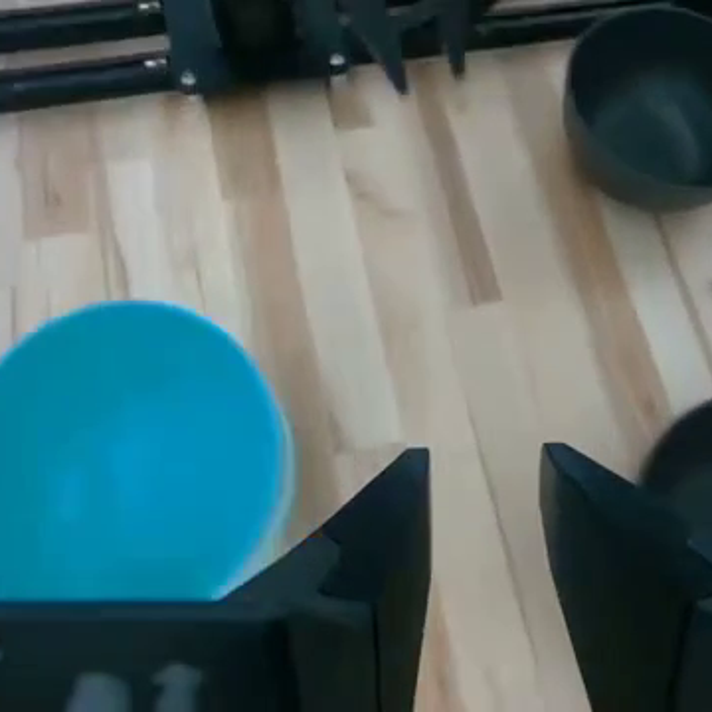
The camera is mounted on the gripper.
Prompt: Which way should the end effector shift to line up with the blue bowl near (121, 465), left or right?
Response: left

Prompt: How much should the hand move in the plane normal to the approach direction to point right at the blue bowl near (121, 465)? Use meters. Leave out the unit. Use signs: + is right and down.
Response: -0.172, 0.113

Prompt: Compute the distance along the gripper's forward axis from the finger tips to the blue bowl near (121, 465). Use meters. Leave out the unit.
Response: 0.204

